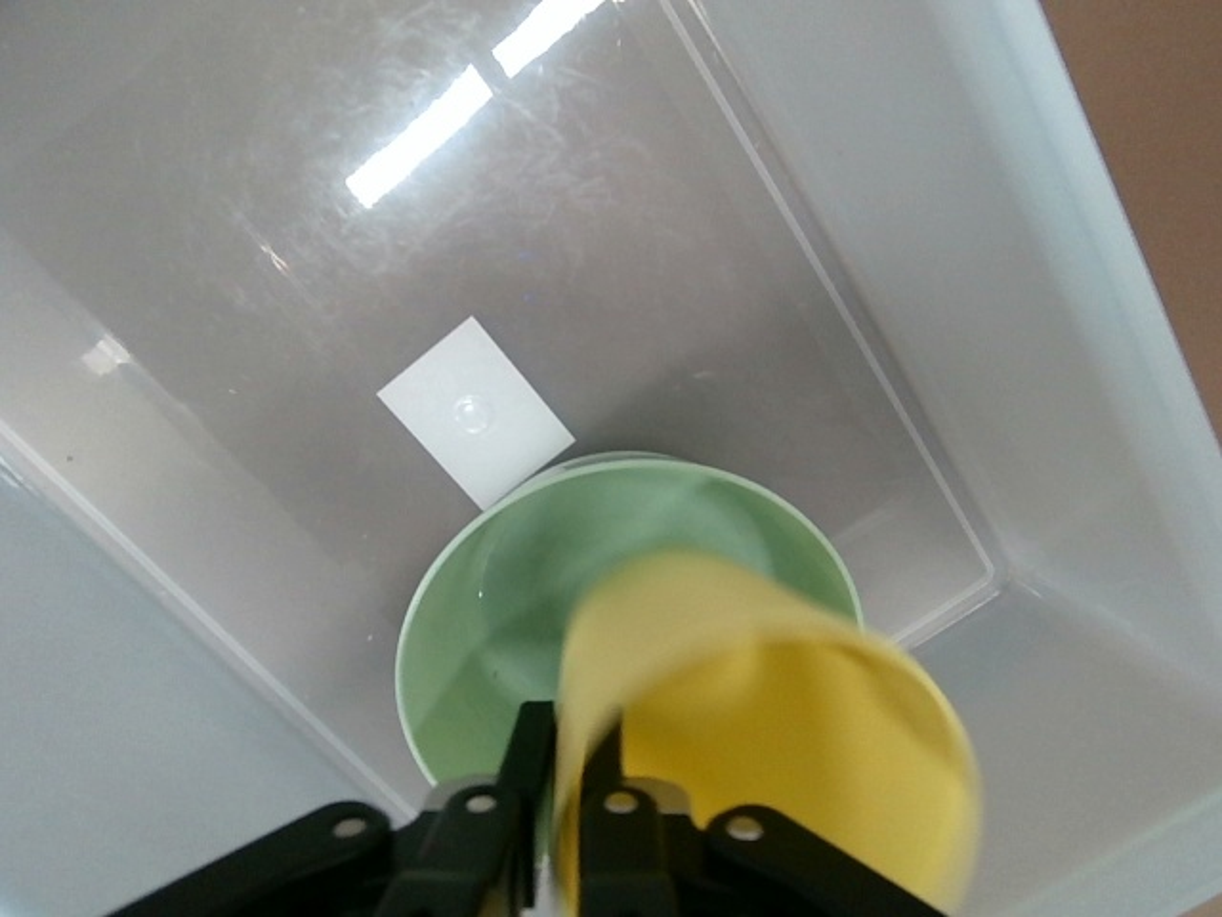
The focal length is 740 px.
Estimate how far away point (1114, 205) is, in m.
0.207
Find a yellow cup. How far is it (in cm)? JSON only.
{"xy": [753, 698], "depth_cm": 19.3}
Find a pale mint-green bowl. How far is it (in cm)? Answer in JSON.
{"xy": [482, 639], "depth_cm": 21.1}
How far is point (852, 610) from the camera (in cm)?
18.7
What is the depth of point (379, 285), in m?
0.197
